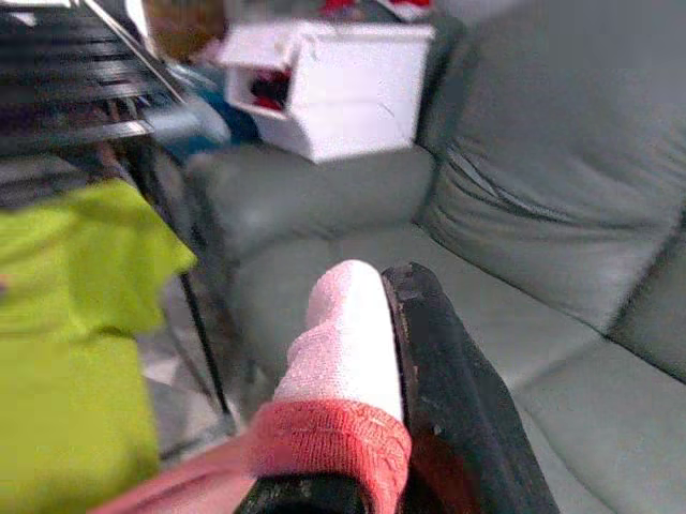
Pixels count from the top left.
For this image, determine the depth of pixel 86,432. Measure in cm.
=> 43.4 cm
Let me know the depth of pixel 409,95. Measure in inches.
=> 41.9 in
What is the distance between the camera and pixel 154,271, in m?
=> 0.538 m
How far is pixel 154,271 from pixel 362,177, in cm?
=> 57.7 cm
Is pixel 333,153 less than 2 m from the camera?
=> Yes
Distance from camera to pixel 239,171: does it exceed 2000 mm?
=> No
